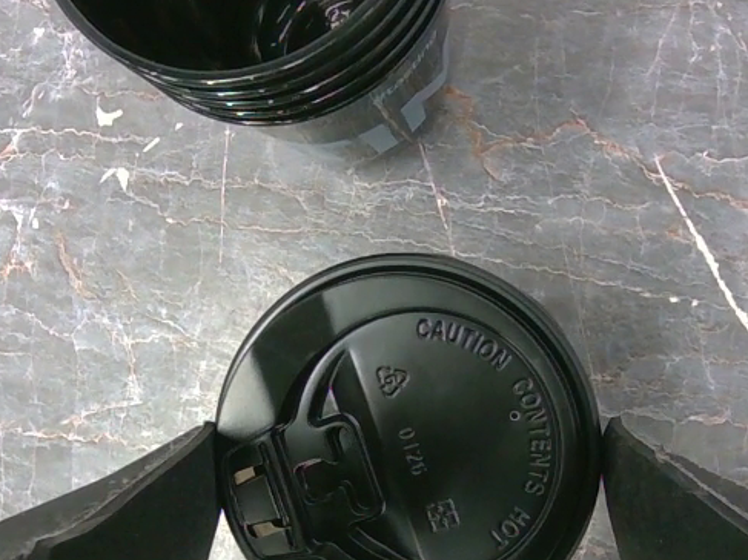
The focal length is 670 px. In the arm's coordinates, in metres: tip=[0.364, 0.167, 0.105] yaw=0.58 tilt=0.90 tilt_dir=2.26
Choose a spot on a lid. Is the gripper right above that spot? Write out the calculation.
Lid: pixel (406, 447)
Where the gripper would land: (412, 438)
Gap right in the picture ~ 0.000 m
Gap up in the picture ~ -0.001 m
Picture right, in the arm's axes = (cos(yaw), sin(yaw)) = (cos(0.58), sin(0.58)) = (0.836, 0.548)
Picture up, in the arm's axes = (-sin(yaw), cos(yaw)) = (-0.548, 0.836)
Move = gap right * picture right + gap up * picture up = 0.000 * (0.836, 0.548) + (-0.001) * (-0.548, 0.836) = (0.001, -0.001) m
Goal = tip + move = (0.364, 0.167) + (0.001, -0.001) = (0.365, 0.166) m
Distance to move = sqrt(0.001**2 + (-0.001)**2) = 0.001 m
Lined up (within 0.02 m)? 0.001 < 0.02, so yes
